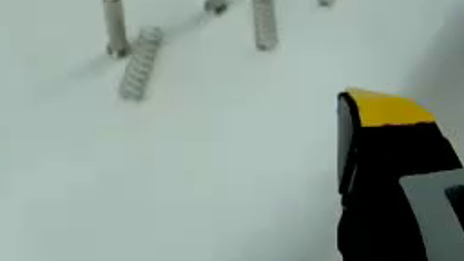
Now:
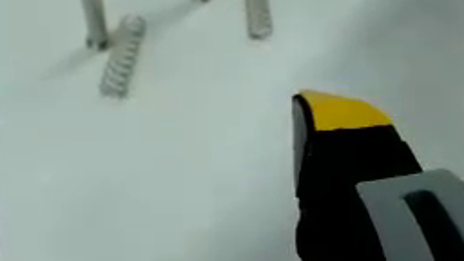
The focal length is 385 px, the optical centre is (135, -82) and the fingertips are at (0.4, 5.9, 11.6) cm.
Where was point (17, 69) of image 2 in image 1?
[37, 73]
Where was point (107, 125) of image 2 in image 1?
[125, 128]
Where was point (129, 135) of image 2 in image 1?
[145, 137]
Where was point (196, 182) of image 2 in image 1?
[205, 180]
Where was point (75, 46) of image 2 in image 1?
[95, 52]
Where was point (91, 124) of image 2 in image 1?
[109, 126]
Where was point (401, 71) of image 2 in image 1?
[397, 82]
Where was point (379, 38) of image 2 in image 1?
[374, 50]
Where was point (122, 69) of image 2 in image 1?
[139, 75]
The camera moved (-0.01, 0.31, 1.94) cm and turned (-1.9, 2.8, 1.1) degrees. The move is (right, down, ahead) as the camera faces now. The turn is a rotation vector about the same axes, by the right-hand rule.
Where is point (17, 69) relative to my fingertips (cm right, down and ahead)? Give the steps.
In image 1: (37, 73)
Lens distortion: too large to triangulate
Estimated depth ~ 21.9 cm
Right of the camera ~ -7.4 cm
Down from the camera ~ 9.4 cm
From the fingertips = (right, down, depth) - fingertips = (-7.4, 9.4, 21.9) - (0.4, 5.9, 11.6) = (-7.8, 3.5, 10.3) cm
Between the fingers? no
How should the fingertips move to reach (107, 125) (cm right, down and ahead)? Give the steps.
In image 1: (125, 128)
Lens distortion: large, but it has little effect on this depth
With the camera's turn undone = (125, 128) rotated by (1.9, -2.8, -1.1) degrees = (110, 112)
Parallax in y = 112 - 125 = -13 px
Pixels from centre = 112 - (-82) = 194 px
Depth = (focal length * move down - pixels from centre * move ahead) / parallax = (385 * 0.31 - 194 * 1.94) / (-13) = (119.35 - 376.36) / (-13) = -257.01 / (-13) = 19.8 cm
Right of the camera ~ -1.6 cm
Down from the camera ~ 11.9 cm
From the fingertips = (right, down, depth) - fingertips = (-1.6, 11.9, 19.8) - (0.4, 5.9, 11.6) = (-2.0, 6.0, 8.2) cm
Between the fingers? no
